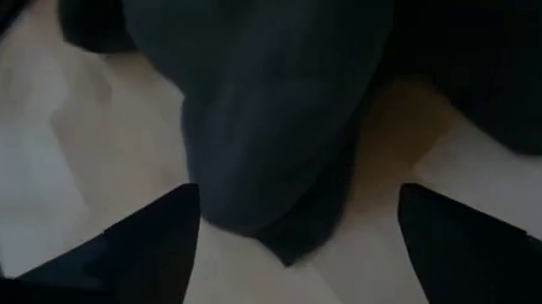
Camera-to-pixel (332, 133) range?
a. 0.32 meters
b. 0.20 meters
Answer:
b. 0.20 meters
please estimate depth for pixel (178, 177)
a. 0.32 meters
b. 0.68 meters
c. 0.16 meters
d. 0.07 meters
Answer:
a. 0.32 meters
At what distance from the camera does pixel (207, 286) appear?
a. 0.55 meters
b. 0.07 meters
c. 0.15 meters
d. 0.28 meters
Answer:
d. 0.28 meters
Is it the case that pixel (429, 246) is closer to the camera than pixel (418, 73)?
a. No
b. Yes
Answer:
b. Yes
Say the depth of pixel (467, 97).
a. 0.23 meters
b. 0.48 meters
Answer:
a. 0.23 meters
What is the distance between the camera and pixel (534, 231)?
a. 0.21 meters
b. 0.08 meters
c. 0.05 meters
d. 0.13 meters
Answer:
a. 0.21 meters
